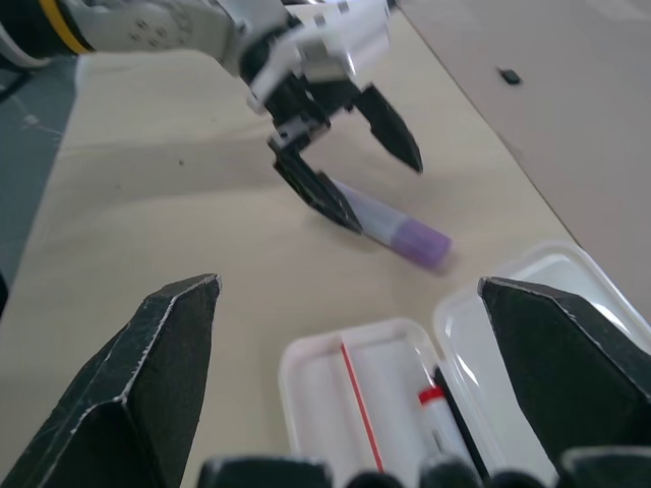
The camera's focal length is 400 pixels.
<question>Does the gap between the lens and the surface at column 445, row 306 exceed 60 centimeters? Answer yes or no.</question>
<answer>No.</answer>
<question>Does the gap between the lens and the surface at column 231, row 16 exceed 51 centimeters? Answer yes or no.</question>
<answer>No.</answer>
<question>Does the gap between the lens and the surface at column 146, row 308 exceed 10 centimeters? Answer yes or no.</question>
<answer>No.</answer>
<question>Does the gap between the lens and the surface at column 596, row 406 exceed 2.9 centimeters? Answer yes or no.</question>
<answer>Yes.</answer>
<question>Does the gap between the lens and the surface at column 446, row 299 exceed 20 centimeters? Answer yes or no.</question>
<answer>Yes.</answer>
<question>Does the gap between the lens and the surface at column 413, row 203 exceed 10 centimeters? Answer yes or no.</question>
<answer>Yes.</answer>
